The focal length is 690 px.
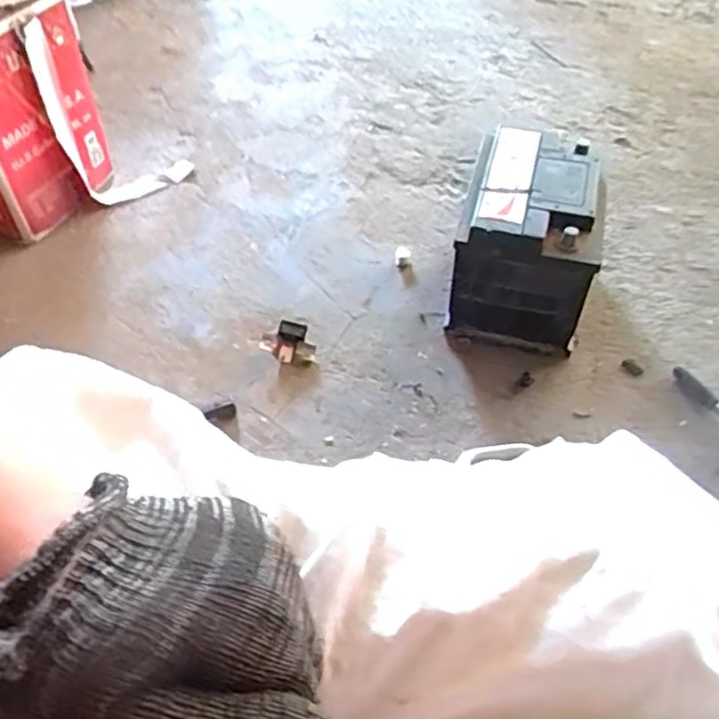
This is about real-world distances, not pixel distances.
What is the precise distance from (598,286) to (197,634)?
2.912 ft

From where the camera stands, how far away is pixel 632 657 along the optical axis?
0.851 feet

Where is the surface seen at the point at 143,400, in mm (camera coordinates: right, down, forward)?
(-112, 22, 360)

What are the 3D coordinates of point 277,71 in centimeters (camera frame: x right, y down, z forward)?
(-16.6, -58.0, 139.6)

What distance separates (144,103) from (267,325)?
685 mm

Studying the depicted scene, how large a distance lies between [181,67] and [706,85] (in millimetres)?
1022

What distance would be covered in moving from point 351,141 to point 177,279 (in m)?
0.447

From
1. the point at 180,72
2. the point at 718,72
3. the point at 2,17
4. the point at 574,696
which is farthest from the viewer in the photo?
the point at 180,72

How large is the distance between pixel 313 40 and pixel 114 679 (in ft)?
4.992

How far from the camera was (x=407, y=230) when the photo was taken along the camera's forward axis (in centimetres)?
107.6

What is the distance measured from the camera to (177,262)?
1.058 m

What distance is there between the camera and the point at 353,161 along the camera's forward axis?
1204 mm

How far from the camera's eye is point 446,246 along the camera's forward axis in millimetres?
1041

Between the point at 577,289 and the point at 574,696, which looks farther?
the point at 577,289

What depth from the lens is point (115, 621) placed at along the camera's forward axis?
192mm

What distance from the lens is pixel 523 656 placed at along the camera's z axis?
0.267 meters

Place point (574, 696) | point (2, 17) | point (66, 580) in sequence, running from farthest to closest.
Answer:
point (2, 17)
point (574, 696)
point (66, 580)

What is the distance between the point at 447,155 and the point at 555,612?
3.394 ft

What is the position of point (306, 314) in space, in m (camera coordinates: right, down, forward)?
(-0.074, -0.062, 0.962)

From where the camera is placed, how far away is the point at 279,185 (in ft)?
3.808

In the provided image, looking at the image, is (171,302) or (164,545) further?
(171,302)

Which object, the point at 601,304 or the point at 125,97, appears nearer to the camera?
the point at 601,304

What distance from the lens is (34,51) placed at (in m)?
0.979
